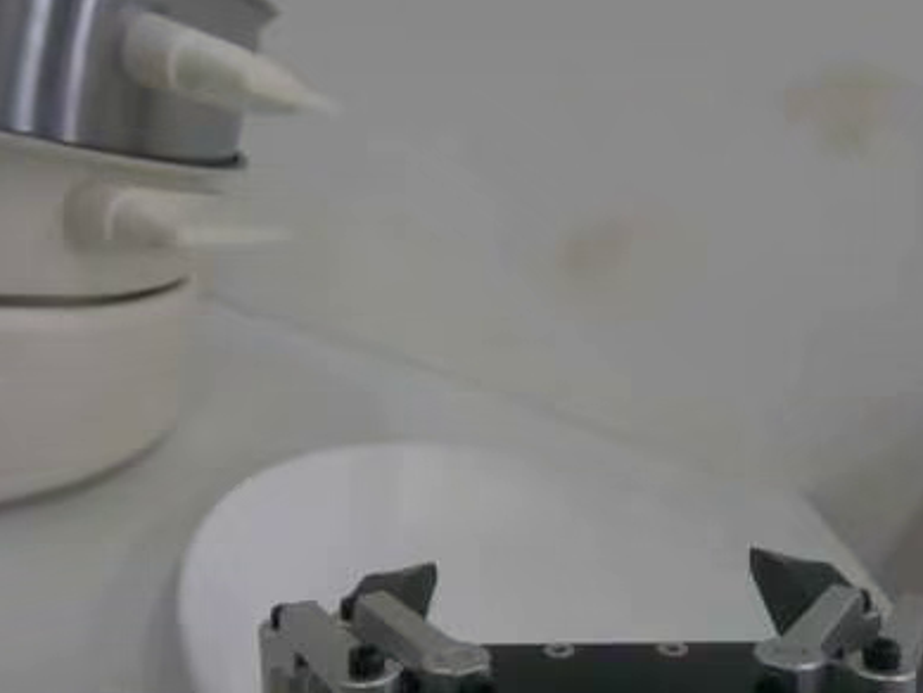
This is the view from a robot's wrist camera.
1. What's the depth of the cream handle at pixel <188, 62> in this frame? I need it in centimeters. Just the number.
26.8
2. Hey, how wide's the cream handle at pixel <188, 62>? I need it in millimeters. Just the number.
23
